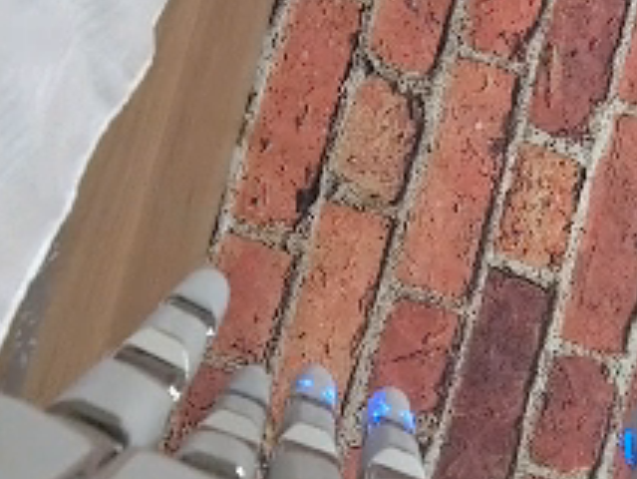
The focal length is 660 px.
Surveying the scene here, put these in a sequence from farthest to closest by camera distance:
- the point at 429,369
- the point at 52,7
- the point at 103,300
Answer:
the point at 429,369
the point at 103,300
the point at 52,7

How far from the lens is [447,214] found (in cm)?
52.5

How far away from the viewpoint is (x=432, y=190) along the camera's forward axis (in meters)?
0.528

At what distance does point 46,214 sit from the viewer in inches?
9.81

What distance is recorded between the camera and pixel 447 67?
55.0cm

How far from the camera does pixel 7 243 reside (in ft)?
0.753

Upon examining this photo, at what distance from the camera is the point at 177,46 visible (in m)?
0.358

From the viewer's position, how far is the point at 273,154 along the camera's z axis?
0.538 m

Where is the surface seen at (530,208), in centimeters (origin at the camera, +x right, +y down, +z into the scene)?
(17.1, -2.2, 52.6)

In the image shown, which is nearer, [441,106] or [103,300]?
[103,300]

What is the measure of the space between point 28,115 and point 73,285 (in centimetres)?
8.7

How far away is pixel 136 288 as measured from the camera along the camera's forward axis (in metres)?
0.375

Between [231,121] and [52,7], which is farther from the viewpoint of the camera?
[231,121]

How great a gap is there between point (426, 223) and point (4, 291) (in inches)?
13.69

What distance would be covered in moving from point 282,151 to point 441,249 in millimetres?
143

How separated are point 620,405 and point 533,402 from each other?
0.071 meters

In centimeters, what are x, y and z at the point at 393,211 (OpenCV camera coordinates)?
(6.1, -1.9, 52.6)

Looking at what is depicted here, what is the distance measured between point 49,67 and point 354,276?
316 millimetres

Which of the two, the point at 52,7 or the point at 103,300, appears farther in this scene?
the point at 103,300

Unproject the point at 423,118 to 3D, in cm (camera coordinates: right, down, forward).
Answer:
(8.6, -8.7, 54.2)

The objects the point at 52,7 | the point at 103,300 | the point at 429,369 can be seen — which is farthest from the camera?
the point at 429,369

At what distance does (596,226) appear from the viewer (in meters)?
0.524

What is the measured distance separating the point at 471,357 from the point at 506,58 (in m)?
0.226
